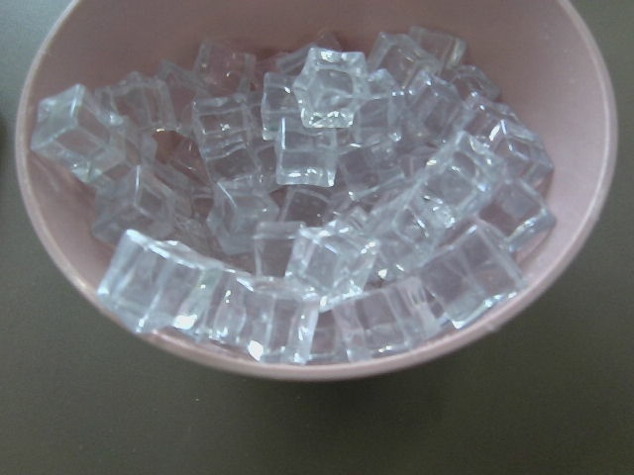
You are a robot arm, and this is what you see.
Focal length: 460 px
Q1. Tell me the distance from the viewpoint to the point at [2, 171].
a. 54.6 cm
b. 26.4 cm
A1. b.

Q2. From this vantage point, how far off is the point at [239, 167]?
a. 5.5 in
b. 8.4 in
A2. b.

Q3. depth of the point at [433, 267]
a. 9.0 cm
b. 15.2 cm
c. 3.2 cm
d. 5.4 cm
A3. b.

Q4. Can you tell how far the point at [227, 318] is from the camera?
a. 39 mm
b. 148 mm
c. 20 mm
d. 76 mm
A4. b.

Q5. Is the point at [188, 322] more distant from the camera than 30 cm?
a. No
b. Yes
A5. a.

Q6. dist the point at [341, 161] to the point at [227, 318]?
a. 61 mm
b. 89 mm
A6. b.

